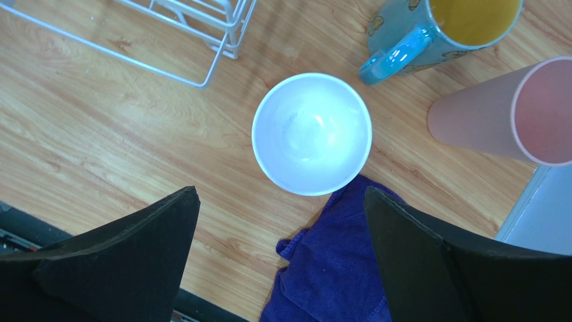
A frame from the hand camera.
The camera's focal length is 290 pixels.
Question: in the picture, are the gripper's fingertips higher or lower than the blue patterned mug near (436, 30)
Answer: Lower.

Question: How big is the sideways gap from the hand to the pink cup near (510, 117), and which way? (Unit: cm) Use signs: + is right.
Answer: 18

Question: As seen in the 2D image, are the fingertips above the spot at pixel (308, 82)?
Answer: No.

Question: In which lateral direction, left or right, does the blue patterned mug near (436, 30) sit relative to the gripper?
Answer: right

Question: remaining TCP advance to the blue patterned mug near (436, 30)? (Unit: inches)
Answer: 5

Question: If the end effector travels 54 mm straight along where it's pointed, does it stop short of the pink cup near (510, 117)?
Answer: Yes.

